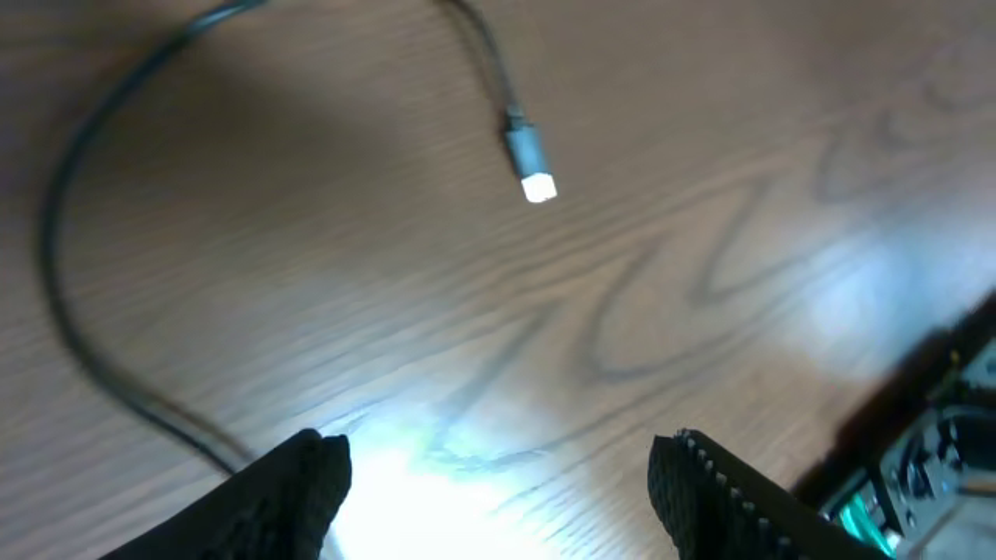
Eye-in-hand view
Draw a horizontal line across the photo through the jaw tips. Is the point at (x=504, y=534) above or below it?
Below
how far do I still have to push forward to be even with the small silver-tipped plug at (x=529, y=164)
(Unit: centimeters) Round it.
20 cm
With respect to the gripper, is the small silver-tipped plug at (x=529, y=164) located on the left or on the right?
Right
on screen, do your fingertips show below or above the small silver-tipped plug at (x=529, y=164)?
Below
